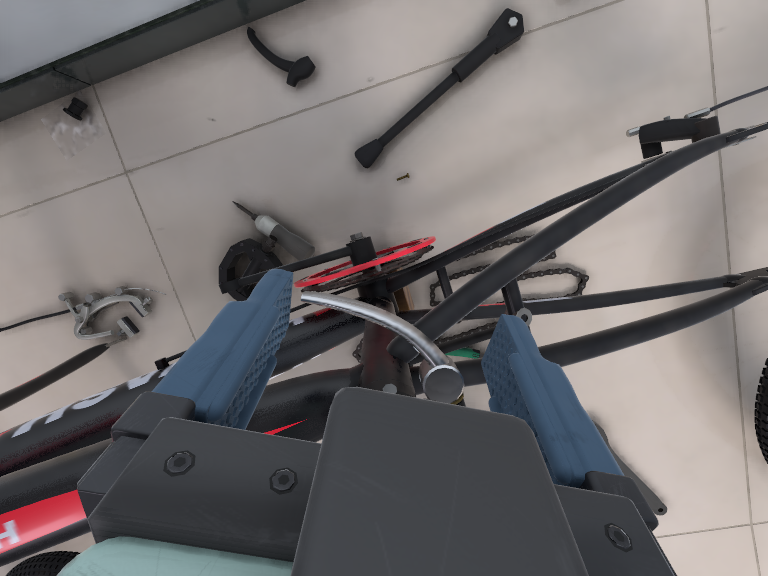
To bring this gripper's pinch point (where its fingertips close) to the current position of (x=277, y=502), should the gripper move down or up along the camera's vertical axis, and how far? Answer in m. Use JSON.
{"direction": "down", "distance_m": 0.021}

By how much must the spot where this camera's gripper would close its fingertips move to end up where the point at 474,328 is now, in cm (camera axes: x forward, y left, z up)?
(39.3, -13.5, -4.8)

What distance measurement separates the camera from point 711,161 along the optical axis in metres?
0.476

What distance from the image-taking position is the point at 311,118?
51.7 centimetres

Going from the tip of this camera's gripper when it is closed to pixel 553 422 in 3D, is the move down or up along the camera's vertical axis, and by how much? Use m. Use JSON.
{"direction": "down", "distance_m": 0.024}

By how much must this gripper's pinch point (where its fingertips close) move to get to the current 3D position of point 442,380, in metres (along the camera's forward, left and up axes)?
(-0.014, -0.020, -0.023)

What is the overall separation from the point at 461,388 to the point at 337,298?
6.2 cm

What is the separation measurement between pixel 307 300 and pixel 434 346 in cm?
5.5

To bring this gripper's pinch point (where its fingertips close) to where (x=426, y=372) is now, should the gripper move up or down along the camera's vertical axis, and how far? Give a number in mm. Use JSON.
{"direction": "down", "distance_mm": 20}

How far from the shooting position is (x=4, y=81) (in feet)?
1.613

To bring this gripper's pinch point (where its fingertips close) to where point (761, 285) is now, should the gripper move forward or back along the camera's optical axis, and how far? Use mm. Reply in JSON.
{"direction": "forward", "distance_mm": 169}

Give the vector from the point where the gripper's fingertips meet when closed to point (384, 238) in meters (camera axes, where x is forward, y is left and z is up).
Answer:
(0.381, 0.003, 0.088)

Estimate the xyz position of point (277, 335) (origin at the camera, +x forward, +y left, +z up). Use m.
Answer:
(0.142, 0.042, -0.019)

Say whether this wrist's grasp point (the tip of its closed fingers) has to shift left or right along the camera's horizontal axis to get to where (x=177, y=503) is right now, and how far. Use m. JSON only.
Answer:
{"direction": "left", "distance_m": 0.036}

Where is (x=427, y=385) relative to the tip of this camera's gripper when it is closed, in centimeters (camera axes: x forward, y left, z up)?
(-1.4, -1.4, -2.5)

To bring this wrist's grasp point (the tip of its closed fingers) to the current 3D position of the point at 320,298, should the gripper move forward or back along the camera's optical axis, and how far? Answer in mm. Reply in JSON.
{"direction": "back", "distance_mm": 18}

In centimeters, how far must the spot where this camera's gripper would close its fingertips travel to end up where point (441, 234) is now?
39.1

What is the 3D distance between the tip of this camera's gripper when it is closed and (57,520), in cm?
21.3

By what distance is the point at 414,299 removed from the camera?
1.809ft
